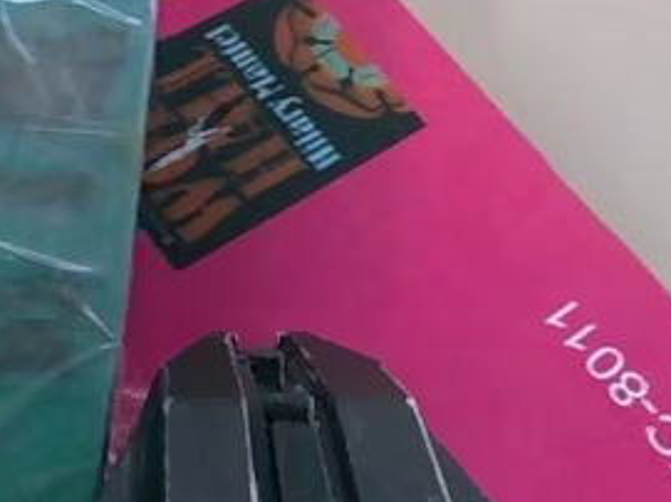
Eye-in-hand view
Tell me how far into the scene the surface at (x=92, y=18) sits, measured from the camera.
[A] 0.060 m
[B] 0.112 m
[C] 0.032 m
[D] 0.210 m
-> [B]
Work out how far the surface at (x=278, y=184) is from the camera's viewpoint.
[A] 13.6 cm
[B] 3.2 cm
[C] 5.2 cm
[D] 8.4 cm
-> [A]
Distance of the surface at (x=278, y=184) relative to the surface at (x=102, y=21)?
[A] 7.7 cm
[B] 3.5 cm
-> [B]
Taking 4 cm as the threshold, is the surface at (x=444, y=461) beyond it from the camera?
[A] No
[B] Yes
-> [B]
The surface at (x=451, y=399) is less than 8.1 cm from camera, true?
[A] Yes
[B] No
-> [B]
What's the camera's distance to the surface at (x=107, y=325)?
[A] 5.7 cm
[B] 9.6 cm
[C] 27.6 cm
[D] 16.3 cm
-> [B]
